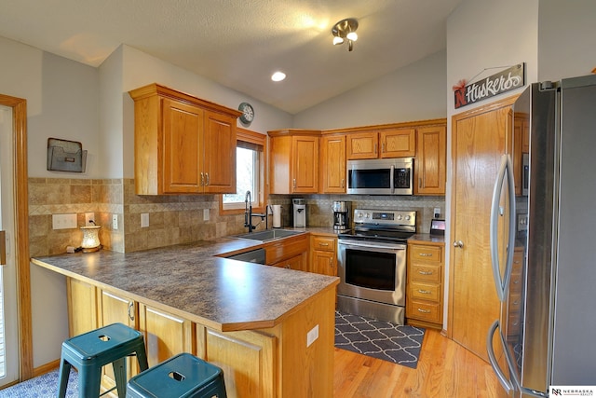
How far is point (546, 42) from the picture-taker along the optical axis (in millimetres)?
2021

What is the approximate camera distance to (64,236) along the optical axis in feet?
7.51

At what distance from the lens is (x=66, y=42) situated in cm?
215

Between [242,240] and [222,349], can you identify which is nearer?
[222,349]

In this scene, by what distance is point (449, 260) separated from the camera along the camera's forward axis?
9.22ft

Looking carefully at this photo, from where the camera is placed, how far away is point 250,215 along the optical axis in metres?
3.51

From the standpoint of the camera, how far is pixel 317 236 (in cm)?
371

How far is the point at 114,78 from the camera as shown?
237 centimetres

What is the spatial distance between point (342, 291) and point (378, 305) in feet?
1.46

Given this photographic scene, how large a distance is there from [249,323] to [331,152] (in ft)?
10.1

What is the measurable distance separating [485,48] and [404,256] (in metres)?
2.03

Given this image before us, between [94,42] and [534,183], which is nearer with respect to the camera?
[534,183]

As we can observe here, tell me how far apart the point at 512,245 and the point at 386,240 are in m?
2.04

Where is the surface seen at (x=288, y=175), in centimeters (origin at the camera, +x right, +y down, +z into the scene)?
(-13, -32, 399)

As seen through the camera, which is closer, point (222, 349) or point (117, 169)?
point (222, 349)

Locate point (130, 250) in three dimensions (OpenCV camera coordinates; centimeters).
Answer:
(-136, 42, 238)

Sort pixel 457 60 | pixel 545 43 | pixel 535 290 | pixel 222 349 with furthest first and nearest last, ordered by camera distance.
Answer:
pixel 457 60 > pixel 545 43 > pixel 222 349 > pixel 535 290

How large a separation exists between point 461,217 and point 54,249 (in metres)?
3.37

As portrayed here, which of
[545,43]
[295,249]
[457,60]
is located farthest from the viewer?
[295,249]

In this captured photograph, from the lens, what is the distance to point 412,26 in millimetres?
2928

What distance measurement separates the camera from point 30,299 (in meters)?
2.13

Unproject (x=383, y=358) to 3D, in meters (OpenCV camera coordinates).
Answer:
(0.72, 1.34, 2.47)

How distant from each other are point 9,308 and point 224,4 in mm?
2670
